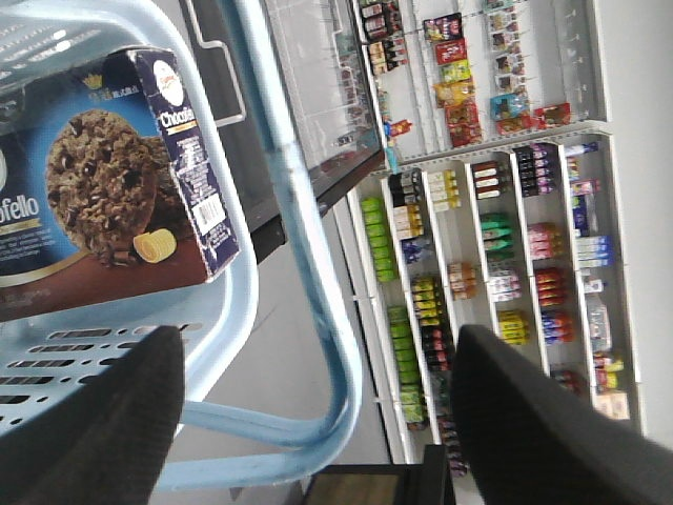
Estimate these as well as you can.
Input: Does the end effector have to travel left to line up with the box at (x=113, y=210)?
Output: yep
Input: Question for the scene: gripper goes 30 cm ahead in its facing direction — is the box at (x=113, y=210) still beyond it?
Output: nope
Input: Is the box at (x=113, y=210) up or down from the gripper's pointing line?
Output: down
